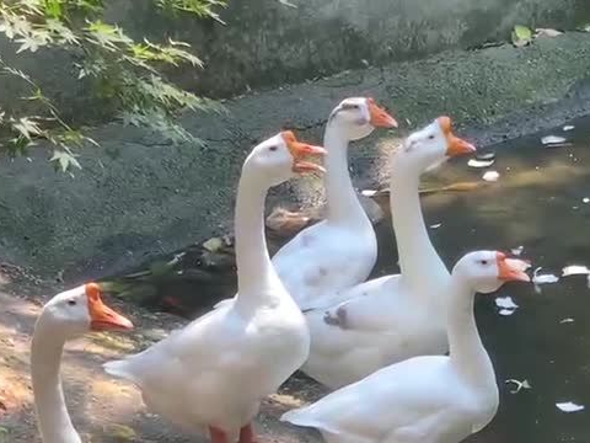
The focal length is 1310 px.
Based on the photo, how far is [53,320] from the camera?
323 centimetres

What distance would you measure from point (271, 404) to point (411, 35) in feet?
13.3

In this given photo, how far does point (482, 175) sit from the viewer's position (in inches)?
279

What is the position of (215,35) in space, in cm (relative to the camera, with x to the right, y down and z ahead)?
(-45, -105, 740)

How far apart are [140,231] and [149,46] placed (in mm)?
2326

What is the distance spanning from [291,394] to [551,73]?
4.05 m

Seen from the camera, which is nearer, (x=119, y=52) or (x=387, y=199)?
(x=119, y=52)

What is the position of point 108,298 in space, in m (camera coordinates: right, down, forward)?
(-0.80, 0.33, 5.63)

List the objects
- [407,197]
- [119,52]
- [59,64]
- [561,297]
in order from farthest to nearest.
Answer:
[59,64]
[561,297]
[407,197]
[119,52]

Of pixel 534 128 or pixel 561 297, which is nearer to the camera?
pixel 561 297

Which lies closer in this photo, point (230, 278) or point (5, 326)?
point (5, 326)

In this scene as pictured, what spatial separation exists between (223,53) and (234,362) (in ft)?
12.8

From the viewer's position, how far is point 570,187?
6.90 meters

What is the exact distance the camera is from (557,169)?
7190 mm

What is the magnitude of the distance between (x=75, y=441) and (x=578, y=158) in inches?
184

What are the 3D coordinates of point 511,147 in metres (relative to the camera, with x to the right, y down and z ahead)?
(1.26, -0.43, 7.61)

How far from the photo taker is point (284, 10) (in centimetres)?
763

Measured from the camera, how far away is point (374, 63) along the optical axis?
8.09m

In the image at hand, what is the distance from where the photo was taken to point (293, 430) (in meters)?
4.50

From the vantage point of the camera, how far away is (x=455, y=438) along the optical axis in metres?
3.94

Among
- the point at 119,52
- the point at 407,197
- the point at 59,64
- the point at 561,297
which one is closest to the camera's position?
the point at 119,52

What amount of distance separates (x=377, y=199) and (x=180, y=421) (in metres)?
3.03

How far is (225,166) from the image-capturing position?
22.2ft
